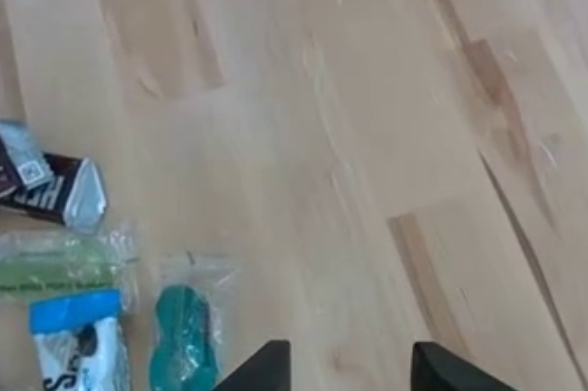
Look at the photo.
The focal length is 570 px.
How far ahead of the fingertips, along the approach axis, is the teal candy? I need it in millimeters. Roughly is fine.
81 millimetres forward.

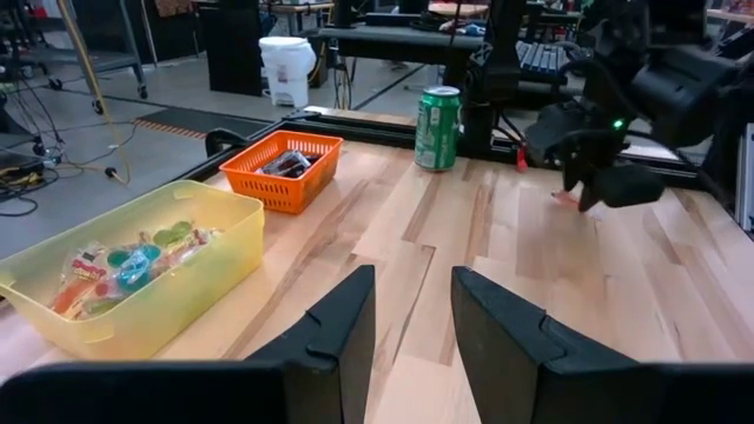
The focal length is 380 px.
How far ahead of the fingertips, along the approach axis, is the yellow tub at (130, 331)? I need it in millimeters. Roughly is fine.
131 millimetres forward.

